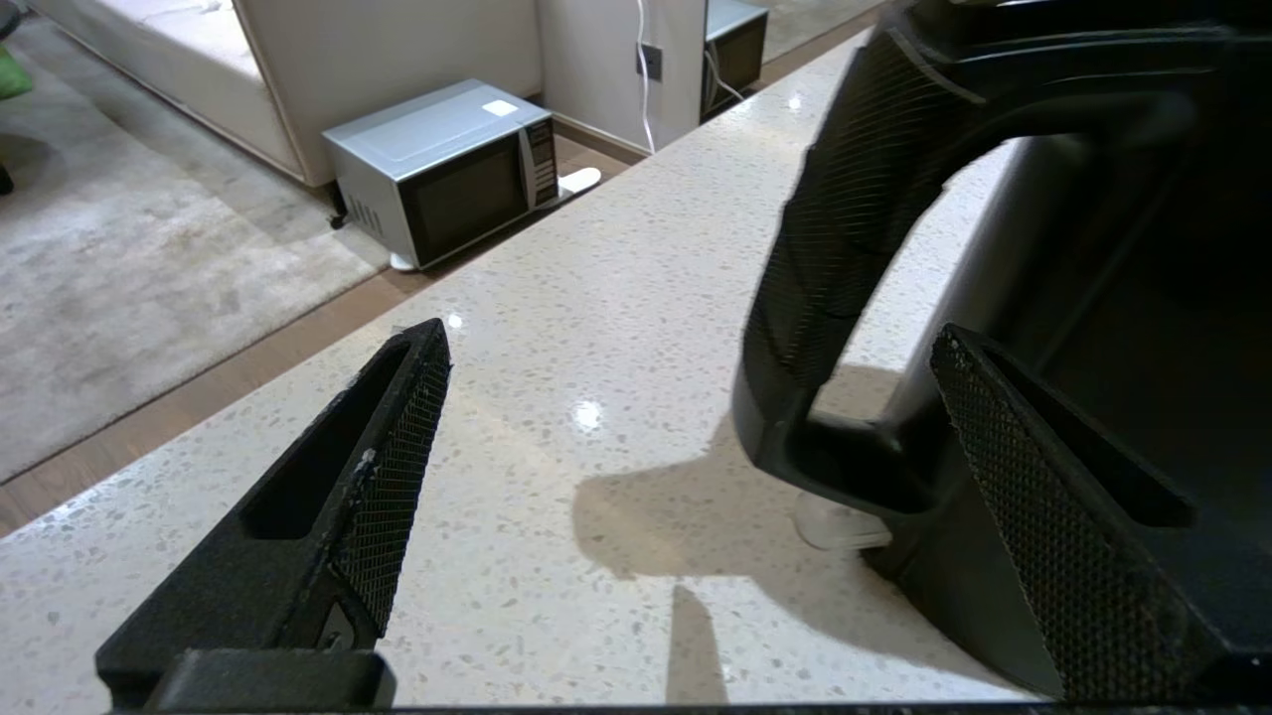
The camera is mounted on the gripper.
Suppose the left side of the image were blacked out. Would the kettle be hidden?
No.

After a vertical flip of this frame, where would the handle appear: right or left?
Right.

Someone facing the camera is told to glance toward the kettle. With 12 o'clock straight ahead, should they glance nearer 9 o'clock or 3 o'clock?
9 o'clock.

